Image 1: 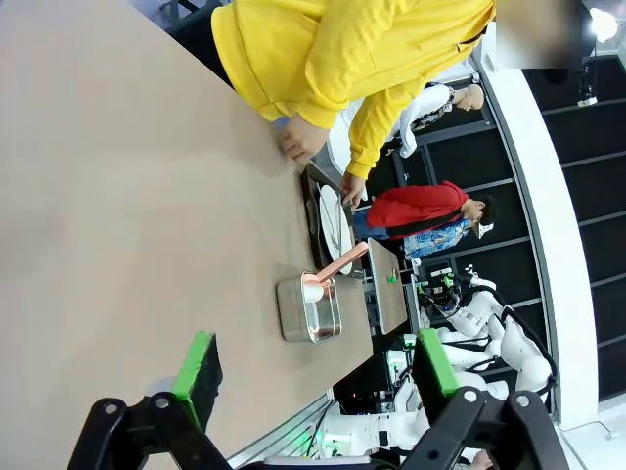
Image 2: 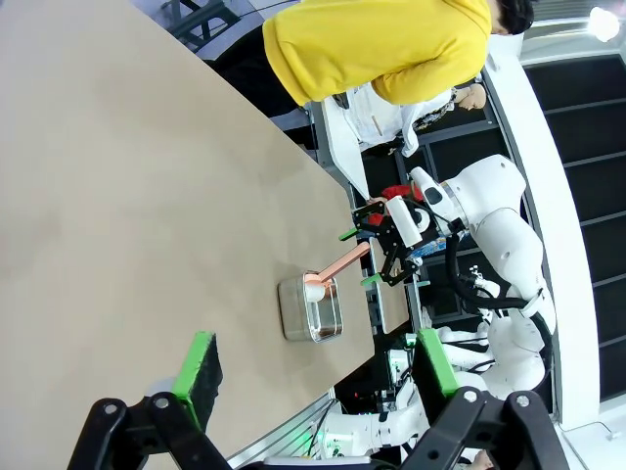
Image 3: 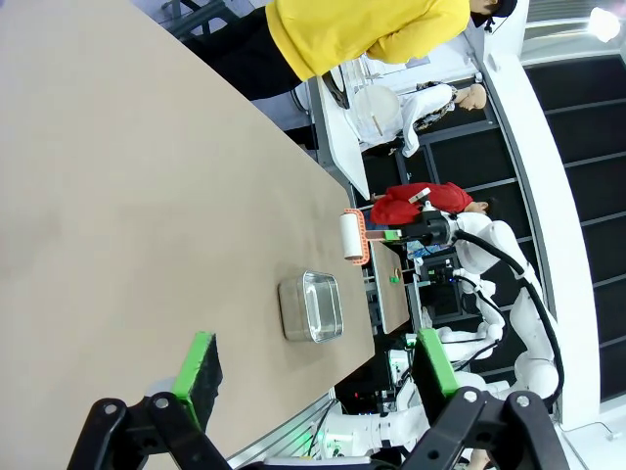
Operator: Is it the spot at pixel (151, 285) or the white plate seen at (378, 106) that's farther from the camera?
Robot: The white plate seen at (378, 106).
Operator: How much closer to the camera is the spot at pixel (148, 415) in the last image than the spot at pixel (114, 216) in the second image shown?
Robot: 22.3 cm.
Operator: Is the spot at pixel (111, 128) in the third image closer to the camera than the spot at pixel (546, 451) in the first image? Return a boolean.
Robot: False
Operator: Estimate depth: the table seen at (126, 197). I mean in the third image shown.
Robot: About 33.4 cm.
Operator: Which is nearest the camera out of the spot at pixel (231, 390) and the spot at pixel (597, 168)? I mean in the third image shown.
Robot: The spot at pixel (231, 390).
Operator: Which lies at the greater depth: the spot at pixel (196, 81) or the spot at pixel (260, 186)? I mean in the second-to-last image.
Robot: The spot at pixel (260, 186).
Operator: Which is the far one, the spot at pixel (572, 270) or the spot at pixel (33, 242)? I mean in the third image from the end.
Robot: The spot at pixel (572, 270).
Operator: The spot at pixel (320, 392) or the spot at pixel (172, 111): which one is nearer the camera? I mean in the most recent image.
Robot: The spot at pixel (172, 111).
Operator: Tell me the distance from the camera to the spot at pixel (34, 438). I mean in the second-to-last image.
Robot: About 17.7 cm.
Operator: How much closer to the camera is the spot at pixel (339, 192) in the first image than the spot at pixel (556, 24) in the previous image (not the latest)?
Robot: 236.1 cm.
